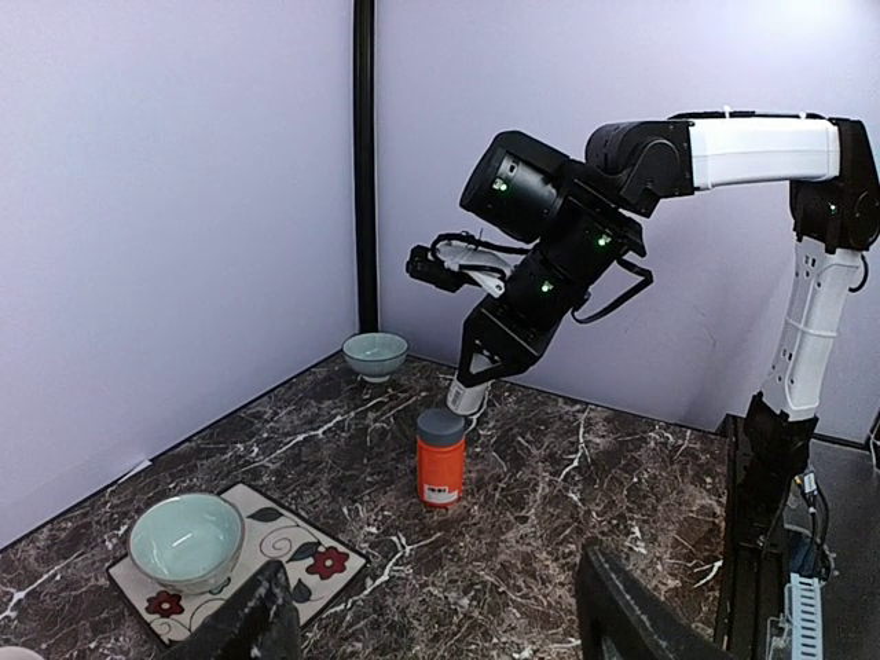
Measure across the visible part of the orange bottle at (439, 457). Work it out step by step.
True size ~ 5.1 cm
Edges: (417, 457), (464, 457)
Size in pixels = 464 - 417 = 47 px
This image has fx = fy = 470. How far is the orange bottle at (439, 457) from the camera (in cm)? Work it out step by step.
Distance from the camera = focal length * true size / size in pixels = 470 * 5.1 / 47 = 51.0 cm
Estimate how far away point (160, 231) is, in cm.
56.0
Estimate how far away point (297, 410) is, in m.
0.710
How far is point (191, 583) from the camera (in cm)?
33.3
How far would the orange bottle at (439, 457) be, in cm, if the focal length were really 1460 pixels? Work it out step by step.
Distance from the camera = focal length * true size / size in pixels = 1460 * 5.1 / 47 = 158.4 cm
